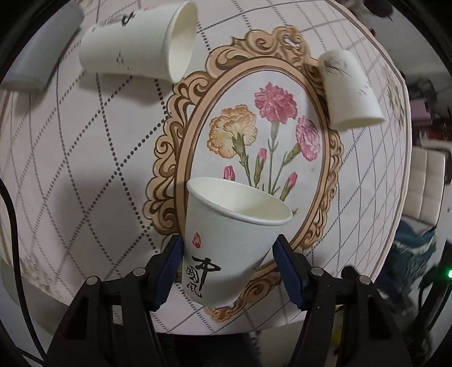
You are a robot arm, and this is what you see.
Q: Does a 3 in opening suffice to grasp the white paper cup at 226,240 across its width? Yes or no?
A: Yes
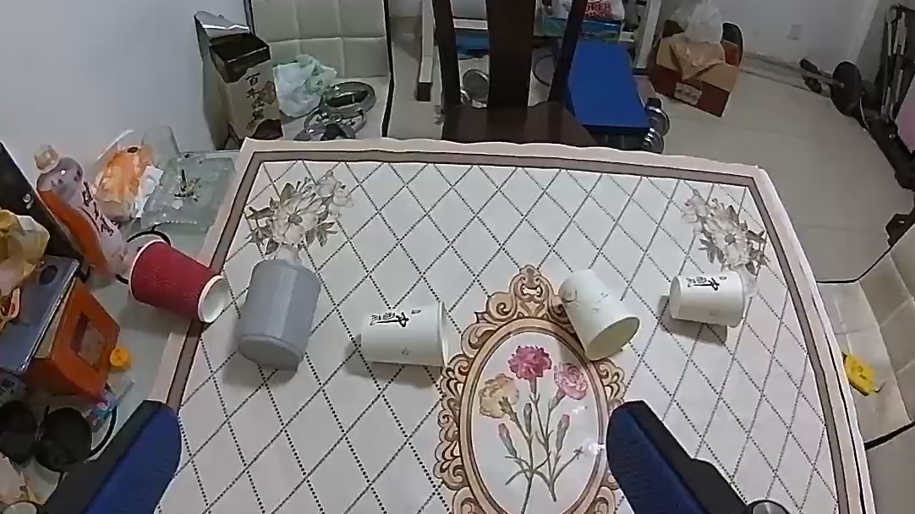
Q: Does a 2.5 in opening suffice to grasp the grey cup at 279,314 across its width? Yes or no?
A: No
